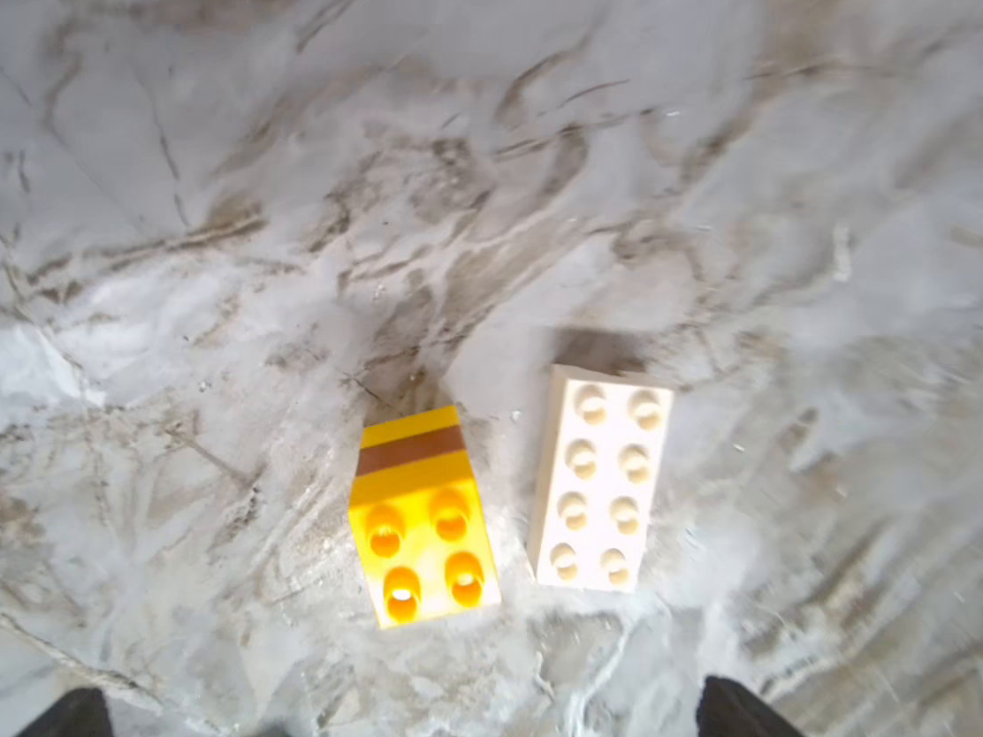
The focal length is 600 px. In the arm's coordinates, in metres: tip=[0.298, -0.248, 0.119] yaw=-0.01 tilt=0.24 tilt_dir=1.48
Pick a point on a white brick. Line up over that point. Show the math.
White brick: pixel (603, 479)
Where the gripper would land: (400, 546)
Error right in the picture ≈ 0.062 m
Error up in the picture ≈ 0.000 m
Picture right, in the arm's axes = (cos(yaw), sin(yaw)) = (cos(-0.01), sin(-0.01)) = (1.000, -0.010)
Picture up, in the arm's axes = (-sin(yaw), cos(yaw)) = (0.010, 1.000)
Move = error right * picture right + error up * picture up = 0.062 * (1.000, -0.010) + 0.000 * (0.010, 1.000) = (0.062, -0.001) m
Target = tip + move = (0.298, -0.248) + (0.062, -0.001) = (0.360, -0.249) m
Distance to move = sqrt(0.062^2 + (-0.001)^2) = 0.062 m
Lined up to begin with (within 0.02 m)? 0.062 >= 0.02, so no
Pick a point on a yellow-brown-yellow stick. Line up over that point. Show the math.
Yellow-brown-yellow stick: pixel (426, 516)
Where the gripper would land: (400, 546)
Error right in the picture ≈ 0.006 m
Error up in the picture ≈ 0.006 m
Picture right, in the arm's axes = (cos(yaw), sin(yaw)) = (cos(-0.01), sin(-0.01)) = (1.000, -0.010)
Picture up, in the arm's axes = (-sin(yaw), cos(yaw)) = (0.010, 1.000)
Move = error right * picture right + error up * picture up = 0.006 * (1.000, -0.010) + 0.006 * (0.010, 1.000) = (0.006, 0.006) m
Target = tip + move = (0.298, -0.248) + (0.006, 0.006) = (0.304, -0.242) m
Distance to move = sqrt(0.006^2 + 0.006^2) = 0.008 m
Lined up to begin with (within 0.02 m)? 0.008 < 0.02, so yes
